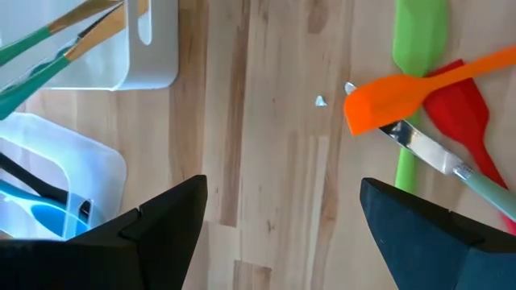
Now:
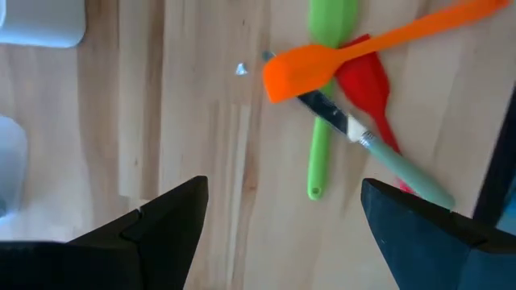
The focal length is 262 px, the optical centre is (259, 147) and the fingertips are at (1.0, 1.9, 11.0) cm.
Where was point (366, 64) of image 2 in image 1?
[458, 92]
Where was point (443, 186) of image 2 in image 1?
out of view
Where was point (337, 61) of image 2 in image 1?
[424, 90]
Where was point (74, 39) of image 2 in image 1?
[168, 80]
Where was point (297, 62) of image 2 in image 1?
[380, 93]
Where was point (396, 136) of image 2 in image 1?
[499, 169]
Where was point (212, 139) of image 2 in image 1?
[290, 170]
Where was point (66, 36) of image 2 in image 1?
[162, 79]
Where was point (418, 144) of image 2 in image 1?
out of view
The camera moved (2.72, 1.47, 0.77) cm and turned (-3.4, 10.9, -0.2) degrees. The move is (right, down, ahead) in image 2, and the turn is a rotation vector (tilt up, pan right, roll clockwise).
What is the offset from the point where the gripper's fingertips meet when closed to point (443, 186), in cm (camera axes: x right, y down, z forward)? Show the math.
In image 1: out of view, so can't triangulate
Estimated depth ≈ 24.6 cm
Right of the camera ≈ 17.5 cm
Down from the camera ≈ 3.7 cm
From the fingertips = (right, down, depth) - fingertips = (17.5, 3.7, 24.6) - (1.0, 1.9, 11.0) = (16.5, 1.8, 13.6) cm
If I closed now, would that point be between the fingertips? no
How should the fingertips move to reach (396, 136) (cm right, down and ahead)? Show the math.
In image 1: (499, 169)
Lens distortion: small, but the shift is too small to rely on once the turn is undone
Estimated depth ≈ 24.1 cm
Right of the camera = (x - centre x) · depth / focal length = (396 - 259) · 24.1 / 262 = 12.6 cm
Down from the camera = (y - centre y) · depth / focal length = (136 - 147) · 24.1 / 262 = -1.0 cm
From the fingertips = (right, down, depth) - fingertips = (12.6, -1.0, 24.1) - (1.0, 1.9, 11.0) = (11.6, -2.9, 13.1) cm
If I closed now, would that point be between the fingertips? no
